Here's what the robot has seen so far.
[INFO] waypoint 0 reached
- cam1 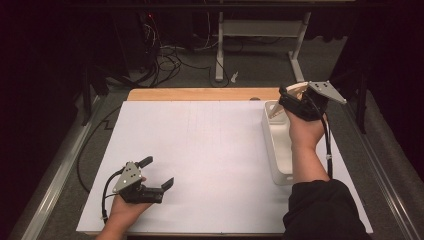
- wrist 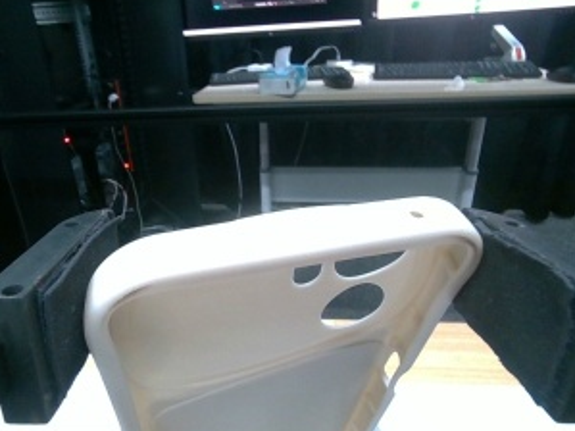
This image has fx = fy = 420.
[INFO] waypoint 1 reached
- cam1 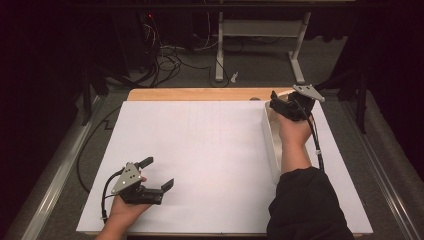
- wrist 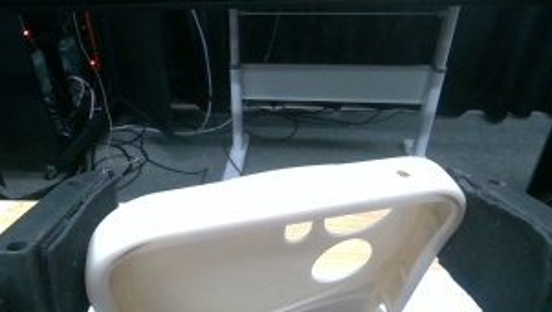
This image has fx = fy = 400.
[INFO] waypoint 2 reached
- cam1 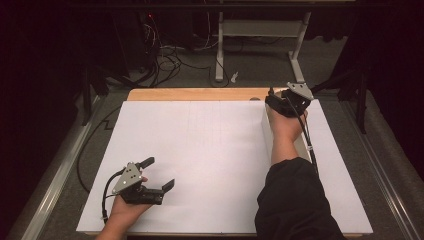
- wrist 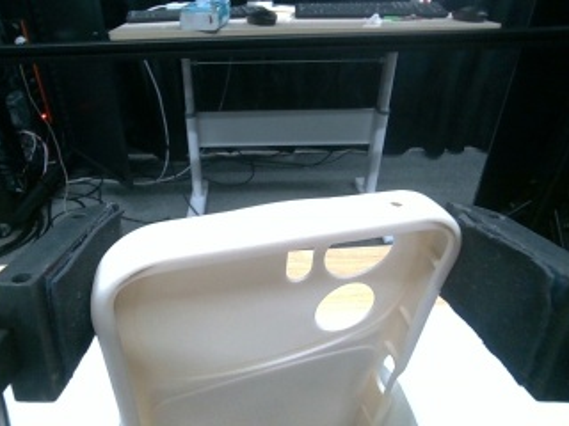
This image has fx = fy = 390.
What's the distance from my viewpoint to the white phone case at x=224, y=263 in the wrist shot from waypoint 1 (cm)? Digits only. 8
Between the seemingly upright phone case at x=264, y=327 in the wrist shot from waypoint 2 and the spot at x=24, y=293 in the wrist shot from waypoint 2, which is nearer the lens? spot at x=24, y=293 in the wrist shot from waypoint 2
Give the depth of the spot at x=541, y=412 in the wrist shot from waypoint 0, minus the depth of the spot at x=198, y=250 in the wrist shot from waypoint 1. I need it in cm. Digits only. 24
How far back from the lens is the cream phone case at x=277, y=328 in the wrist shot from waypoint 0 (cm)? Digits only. 9
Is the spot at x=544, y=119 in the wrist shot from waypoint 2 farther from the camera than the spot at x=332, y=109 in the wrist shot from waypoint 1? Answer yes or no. no
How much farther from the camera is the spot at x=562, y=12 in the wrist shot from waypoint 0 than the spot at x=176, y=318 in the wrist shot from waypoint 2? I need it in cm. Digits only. 123
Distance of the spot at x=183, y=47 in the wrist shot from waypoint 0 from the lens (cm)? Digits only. 145
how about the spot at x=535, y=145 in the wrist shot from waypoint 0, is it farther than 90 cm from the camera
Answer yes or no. yes
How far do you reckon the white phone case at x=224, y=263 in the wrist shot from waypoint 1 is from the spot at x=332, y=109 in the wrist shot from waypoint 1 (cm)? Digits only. 209
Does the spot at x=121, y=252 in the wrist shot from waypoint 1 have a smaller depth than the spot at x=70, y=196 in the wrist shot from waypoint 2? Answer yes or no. yes
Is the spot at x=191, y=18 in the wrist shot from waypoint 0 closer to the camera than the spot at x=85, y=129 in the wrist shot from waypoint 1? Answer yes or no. yes
